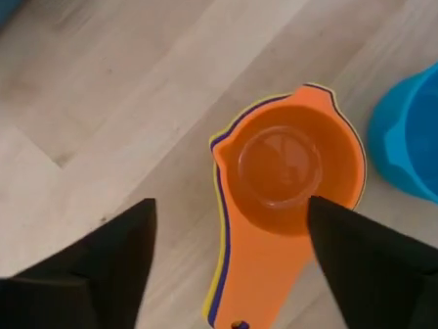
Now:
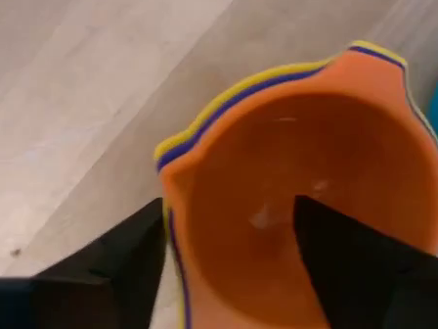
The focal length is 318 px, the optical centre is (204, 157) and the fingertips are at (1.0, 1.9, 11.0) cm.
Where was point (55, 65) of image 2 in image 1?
[141, 99]
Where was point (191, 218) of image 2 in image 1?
[229, 176]
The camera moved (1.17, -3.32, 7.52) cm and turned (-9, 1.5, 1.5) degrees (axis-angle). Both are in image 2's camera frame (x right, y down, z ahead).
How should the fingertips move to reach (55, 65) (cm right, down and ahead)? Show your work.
Match in image 1: (141, 99)
Lens distortion: small
Without the rotation = (141, 99) rotated by (9, -1.5, -1.5) degrees = (127, 47)
Disparity in x = 127 - 55 = 72 px
Pixels from centre = 127 - 204 = -77 px
Depth = (focal length * move right - pixels from centre * move ahead) / disparity = (318 * 1.17 - (-77) * 7.52) / 72 = (372.06 - (-579.04)) / 72 = 951.1 / 72 = 13.2 cm
Right of the camera = (x - centre x) * depth / focal length = (55 - 204) * 13.2 / 318 = -6.2 cm
Down from the camera = (y - centre y) * depth / focal length = (65 - 157) * 13.2 / 318 = -3.8 cm
From the fingertips = (right, down, depth) - fingertips = (-6.2, -3.8, 13.2) - (1.0, 1.9, 11.0) = (-7.2, -5.7, 2.2) cm
Between the fingers? no
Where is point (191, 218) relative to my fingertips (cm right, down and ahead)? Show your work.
Match in image 1: (229, 176)
Lens distortion: small
Without the rotation = (229, 176) rotated by (9, -1.5, -1.5) degrees = (221, 125)
Disparity in y = 125 - 218 = -93 px
Pixels from centre = 125 - 157 = -32 px
Depth = (focal length * move down - pixels from centre * move ahead) / disparity = (318 * (-3.32) - (-32) * 7.52) / (-93) = (-1055.76 - (-240.64)) / (-93) = -815.12 / (-93) = 8.8 cm
Right of the camera = (x - centre x) * depth / focal length = (191 - 204) * 8.8 / 318 = -0.4 cm
Down from the camera = (y - centre y) * depth / focal length = (218 - 157) * 8.8 / 318 = 1.7 cm
From the fingertips = (right, down, depth) - fingertips = (-0.4, 1.7, 8.8) - (1.0, 1.9, 11.0) = (-1.4, -0.2, -2.2) cm
Between the fingers? yes
